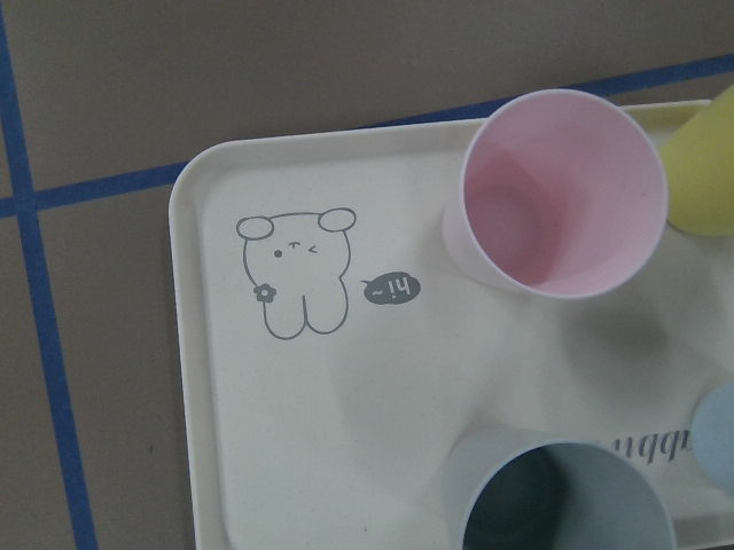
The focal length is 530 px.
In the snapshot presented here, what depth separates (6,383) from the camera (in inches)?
9.96

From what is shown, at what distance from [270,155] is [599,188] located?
0.152 metres

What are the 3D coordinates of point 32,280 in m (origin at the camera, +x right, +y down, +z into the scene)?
(-0.162, 0.001, 0.258)

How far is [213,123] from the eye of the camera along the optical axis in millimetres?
269

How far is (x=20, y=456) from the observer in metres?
0.251

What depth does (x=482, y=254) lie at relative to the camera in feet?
0.617

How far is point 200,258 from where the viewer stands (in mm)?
261

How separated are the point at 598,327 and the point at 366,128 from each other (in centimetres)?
15.3

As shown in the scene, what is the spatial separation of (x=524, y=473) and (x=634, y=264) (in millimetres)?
123

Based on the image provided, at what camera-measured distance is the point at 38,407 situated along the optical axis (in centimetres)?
25.3

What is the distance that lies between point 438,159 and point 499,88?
2.02 inches

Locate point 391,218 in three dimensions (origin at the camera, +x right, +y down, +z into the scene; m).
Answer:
(0.012, -0.030, 0.270)

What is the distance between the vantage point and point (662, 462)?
0.867 feet

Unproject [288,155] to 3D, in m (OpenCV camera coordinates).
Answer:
(-0.039, -0.061, 0.264)

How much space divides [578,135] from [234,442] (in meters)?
0.205

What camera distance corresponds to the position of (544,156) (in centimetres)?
23.8

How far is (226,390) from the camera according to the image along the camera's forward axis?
0.257 m

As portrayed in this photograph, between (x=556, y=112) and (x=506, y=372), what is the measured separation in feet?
0.416
